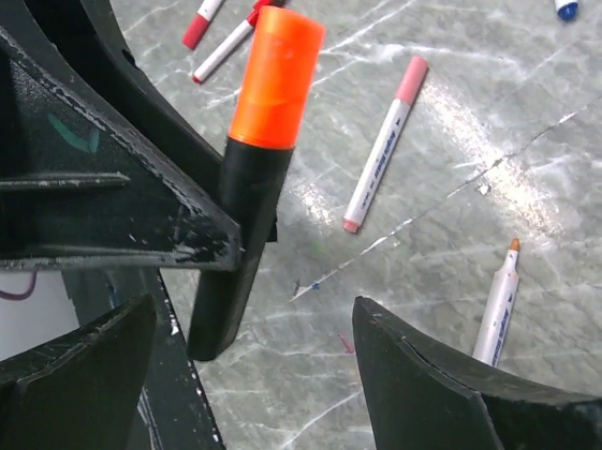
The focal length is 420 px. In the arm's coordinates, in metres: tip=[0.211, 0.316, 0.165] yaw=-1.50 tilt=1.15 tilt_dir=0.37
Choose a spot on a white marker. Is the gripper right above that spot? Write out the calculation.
White marker: pixel (410, 86)
Spot straight below the gripper: (251, 307)
Offset right in the image ≈ 0.028 m
Offset up in the image ≈ 0.152 m
Image right, in the arm's axes = (cos(yaw), sin(yaw)) = (cos(-1.50), sin(-1.50)) = (0.071, -0.997)
Image up, in the arm's axes = (-sin(yaw), cos(yaw)) = (0.997, 0.071)
Move = offset right × image right + offset up × image up = 0.028 × (0.071, -0.997) + 0.152 × (0.997, 0.071) = (0.154, -0.017) m
Goal = tip + move = (0.211, 0.316) + (0.154, -0.017) = (0.365, 0.299) m
Length of the move = √(0.154² + (-0.017)²) = 0.155 m
Lined up (within 0.02 m)? 0.155 ≥ 0.02, so no
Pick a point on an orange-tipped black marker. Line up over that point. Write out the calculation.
Orange-tipped black marker: pixel (276, 85)
Spot straight below the gripper: (251, 307)
Offset right in the image ≈ 0.038 m
Offset up in the image ≈ 0.050 m
Image right, in the arm's axes = (cos(yaw), sin(yaw)) = (cos(-1.50), sin(-1.50)) = (0.071, -0.997)
Image up, in the arm's axes = (-sin(yaw), cos(yaw)) = (0.997, 0.071)
Move = offset right × image right + offset up × image up = 0.038 × (0.071, -0.997) + 0.050 × (0.997, 0.071) = (0.053, -0.034) m
Goal = tip + move = (0.211, 0.316) + (0.053, -0.034) = (0.264, 0.282) m
Length of the move = √(0.053² + (-0.034)²) = 0.063 m
Lined up before moving (within 0.02 m)? 0.063 ≥ 0.02, so no
